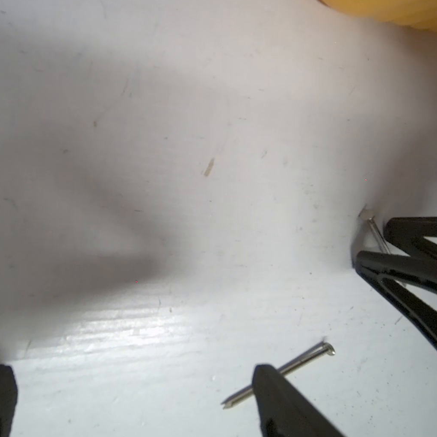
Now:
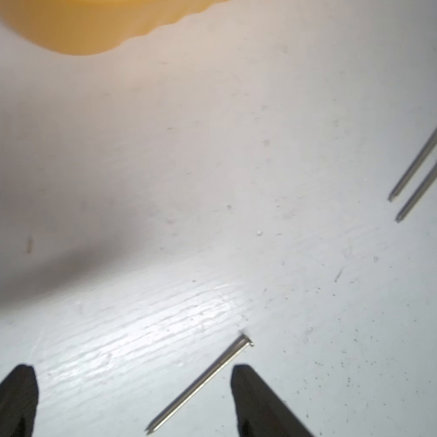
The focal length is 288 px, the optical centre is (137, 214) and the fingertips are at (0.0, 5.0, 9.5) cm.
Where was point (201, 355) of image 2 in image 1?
[287, 348]
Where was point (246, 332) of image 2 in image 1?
[327, 340]
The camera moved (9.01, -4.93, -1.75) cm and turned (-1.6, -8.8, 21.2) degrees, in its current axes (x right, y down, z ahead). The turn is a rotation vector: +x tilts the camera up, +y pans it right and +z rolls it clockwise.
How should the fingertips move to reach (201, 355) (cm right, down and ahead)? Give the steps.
Match in image 1: (287, 348)
Lens distortion: small
Without the rotation = (287, 348) rotated by (1.6, 8.8, -21.2) degrees = (389, 275)
Parallax in x = 389 − 201 = 188 px
Pixels from centre = 389 − 137 = 252 px
Depth = (focal length × move right − pixels from centre × move ahead) / parallax = (288 × 9.01 − 252 × (-1.75)) / 188 = (2594.88 − (-441)) / 188 = 3035.88 / 188 = 16.1 cm
Right of the camera ≈ 3.6 cm
Down from the camera ≈ 7.4 cm
From the fingertips = (right, down, depth) − fingertips = (3.6, 7.4, 16.1) − (0.0, 5.0, 9.5) = (3.6, 2.4, 6.6) cm
Is that point where the fingertips would close? no
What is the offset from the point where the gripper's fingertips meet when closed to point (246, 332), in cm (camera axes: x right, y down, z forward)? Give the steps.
Match in image 1: (327, 340)
Lens distortion: small
Without the rotation = (327, 340) rotated by (1.6, 8.8, -21.2) degrees = (433, 252)
Parallax in x = 433 − 246 = 187 px
Pixels from centre = 433 − 137 = 296 px
Depth = (focal length × move right − pixels from centre × move ahead) / parallax = (288 × 9.01 − 296 × (-1.75)) / 187 = (2594.88 − (-518)) / 187 = 3112.88 / 187 = 16.6 cm
Right of the camera ≈ 6.3 cm
Down from the camera ≈ 6.3 cm
From the fingertips = (right, down, depth) − fingertips = (6.3, 6.3, 16.6) − (0.0, 5.0, 9.5) = (6.3, 1.3, 7.1) cm
Is that point where the fingertips would close? no
